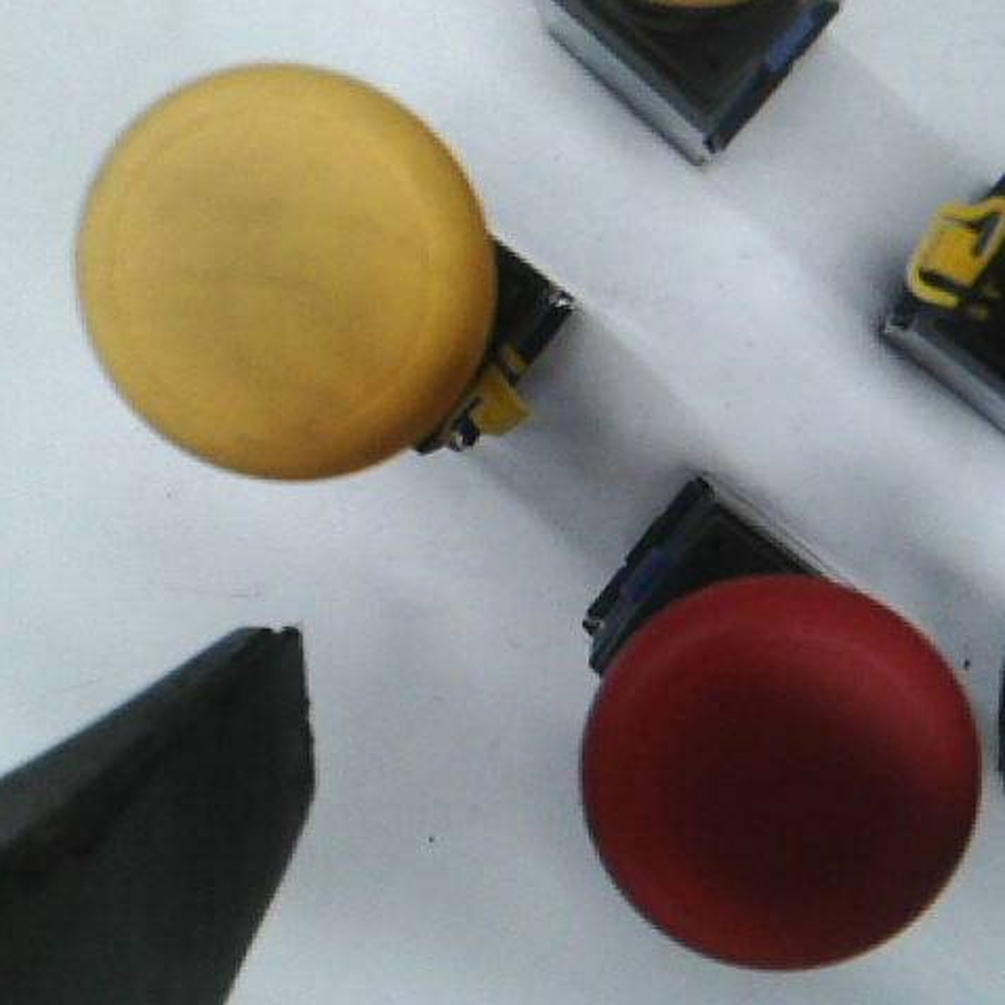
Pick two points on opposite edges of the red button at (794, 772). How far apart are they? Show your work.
Real size ≈ 3.8 cm
Endpoints: (583, 772), (978, 772)
Apparent size = 978 − 583 = 395 px
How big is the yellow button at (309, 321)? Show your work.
Real size ≈ 3.7 cm
Endpoints: (191, 84), (378, 458)
Apparent size = √((378 − 191)² + (458 − 84)²) = 418 px
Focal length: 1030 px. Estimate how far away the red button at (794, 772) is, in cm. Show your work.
Depth = focal length × real size ÷ apparent size = 1030 × 3.8 ÷ 395 = 9.9 cm
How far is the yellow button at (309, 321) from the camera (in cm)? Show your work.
Depth = focal length × real size ÷ apparent size = 1030 × 3.7 ÷ 418 = 9.1 cm
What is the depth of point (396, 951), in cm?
17.7
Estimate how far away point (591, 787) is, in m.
0.10
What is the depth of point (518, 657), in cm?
17.2
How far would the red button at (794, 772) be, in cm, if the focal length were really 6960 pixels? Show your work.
Depth = focal length × real size ÷ apparent size = 6960 × 3.8 ÷ 395 = 67.0 cm
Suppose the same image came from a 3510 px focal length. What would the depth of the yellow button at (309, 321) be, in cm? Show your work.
Depth = focal length × real size ÷ apparent size = 3510 × 3.7 ÷ 418 = 31.1 cm
